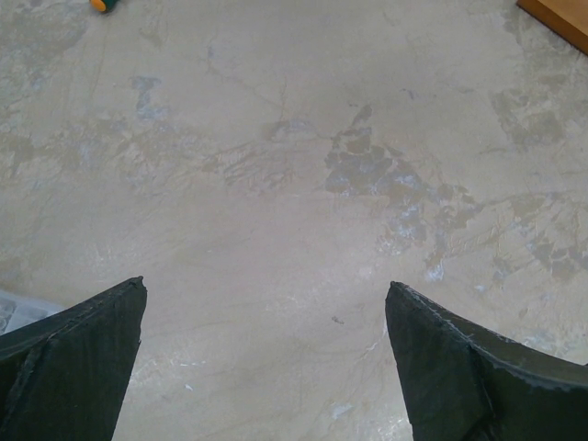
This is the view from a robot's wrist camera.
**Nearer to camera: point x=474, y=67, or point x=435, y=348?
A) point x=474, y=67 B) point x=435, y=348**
B) point x=435, y=348

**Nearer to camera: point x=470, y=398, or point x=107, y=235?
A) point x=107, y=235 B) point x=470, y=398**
B) point x=470, y=398

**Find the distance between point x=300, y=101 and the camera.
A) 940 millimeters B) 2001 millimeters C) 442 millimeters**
C) 442 millimeters

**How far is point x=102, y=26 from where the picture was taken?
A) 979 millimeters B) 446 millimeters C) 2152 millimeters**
B) 446 millimeters

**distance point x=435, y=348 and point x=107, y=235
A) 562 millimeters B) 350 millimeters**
B) 350 millimeters

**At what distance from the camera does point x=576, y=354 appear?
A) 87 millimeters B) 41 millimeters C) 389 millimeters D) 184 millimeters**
C) 389 millimeters

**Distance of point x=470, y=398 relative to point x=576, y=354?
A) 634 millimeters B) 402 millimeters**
B) 402 millimeters

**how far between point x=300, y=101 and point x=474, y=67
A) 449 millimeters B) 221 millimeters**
B) 221 millimeters

